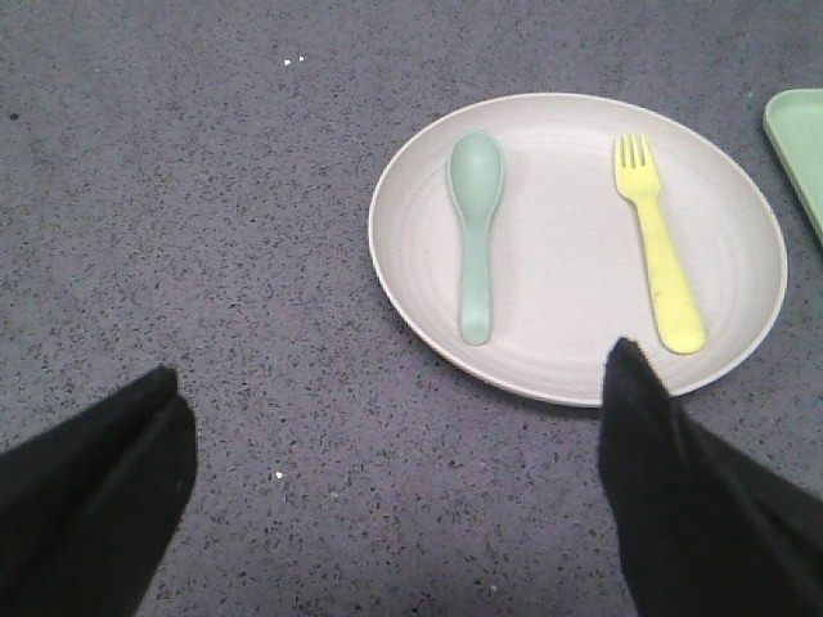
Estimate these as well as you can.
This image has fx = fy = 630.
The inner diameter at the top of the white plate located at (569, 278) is 21.7 cm.
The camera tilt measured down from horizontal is 55°.
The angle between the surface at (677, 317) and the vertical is 77°.
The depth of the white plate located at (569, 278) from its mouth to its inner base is 2.8 cm.
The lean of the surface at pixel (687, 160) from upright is 48°.
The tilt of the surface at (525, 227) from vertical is 88°.
